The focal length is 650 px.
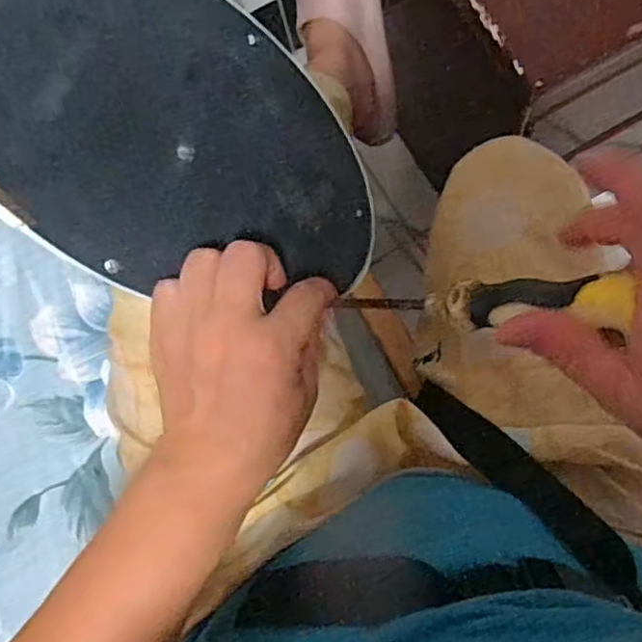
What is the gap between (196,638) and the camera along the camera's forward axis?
35.5 cm

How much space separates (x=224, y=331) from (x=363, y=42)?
21.06 inches

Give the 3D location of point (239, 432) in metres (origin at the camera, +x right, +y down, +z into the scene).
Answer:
(-0.035, 0.052, 0.302)

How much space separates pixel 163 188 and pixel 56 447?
14.56 inches

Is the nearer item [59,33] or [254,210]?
[59,33]

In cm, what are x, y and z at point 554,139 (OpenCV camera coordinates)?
(34.6, -26.3, 91.7)

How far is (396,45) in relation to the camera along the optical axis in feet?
3.140

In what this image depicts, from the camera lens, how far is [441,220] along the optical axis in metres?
0.536

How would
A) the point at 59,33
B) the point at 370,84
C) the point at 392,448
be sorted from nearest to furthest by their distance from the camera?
the point at 59,33 → the point at 392,448 → the point at 370,84

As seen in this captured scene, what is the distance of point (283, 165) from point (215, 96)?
0.154ft

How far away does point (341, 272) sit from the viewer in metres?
0.377

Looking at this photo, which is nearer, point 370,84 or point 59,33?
point 59,33

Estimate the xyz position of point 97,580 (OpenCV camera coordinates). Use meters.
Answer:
(-0.096, 0.116, 0.297)

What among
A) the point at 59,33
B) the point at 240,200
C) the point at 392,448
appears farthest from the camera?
the point at 392,448

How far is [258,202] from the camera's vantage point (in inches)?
13.70

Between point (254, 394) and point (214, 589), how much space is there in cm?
13.6

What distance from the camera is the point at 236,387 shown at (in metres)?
0.301

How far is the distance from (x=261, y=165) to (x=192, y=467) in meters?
0.155

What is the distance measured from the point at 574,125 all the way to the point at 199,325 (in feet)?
2.540

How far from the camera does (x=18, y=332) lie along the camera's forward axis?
0.644 metres

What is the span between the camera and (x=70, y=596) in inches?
11.65

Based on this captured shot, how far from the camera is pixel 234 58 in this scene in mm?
327
